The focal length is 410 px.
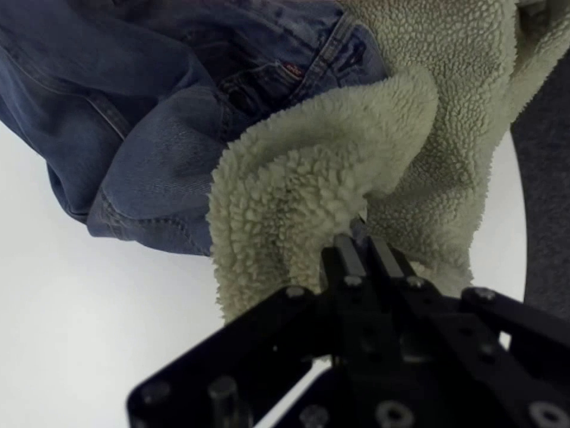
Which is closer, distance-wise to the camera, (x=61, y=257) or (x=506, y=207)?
(x=506, y=207)

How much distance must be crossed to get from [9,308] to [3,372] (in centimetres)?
12.5

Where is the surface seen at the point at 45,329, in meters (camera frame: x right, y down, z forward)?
(-0.340, 0.163, 0.574)

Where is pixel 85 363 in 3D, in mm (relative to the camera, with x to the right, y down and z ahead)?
(-292, 219, 592)

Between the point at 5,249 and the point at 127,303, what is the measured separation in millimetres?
172

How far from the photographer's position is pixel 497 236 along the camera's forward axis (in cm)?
45.6

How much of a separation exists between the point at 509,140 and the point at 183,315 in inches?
17.34

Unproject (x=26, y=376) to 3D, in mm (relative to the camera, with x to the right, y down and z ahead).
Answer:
(-392, 247, 613)

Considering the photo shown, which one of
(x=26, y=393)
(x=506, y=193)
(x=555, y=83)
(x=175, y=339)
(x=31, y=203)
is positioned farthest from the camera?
(x=555, y=83)

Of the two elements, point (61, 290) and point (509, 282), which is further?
point (61, 290)

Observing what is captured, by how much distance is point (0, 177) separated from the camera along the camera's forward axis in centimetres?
49.2

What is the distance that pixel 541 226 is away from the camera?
118.0cm

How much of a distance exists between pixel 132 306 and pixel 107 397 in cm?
18.1

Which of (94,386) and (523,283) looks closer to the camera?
(523,283)

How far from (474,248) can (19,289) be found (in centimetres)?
58.8

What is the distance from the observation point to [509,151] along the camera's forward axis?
1.380 feet

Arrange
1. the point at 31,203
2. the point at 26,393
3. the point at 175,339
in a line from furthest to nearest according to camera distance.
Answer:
the point at 26,393 > the point at 175,339 > the point at 31,203

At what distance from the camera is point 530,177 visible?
3.720 feet

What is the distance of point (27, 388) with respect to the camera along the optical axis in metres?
0.623

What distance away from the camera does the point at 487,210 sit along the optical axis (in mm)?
447

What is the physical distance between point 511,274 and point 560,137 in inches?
32.42

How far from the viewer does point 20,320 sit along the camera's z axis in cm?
57.2

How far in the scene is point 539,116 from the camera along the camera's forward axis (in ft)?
3.530
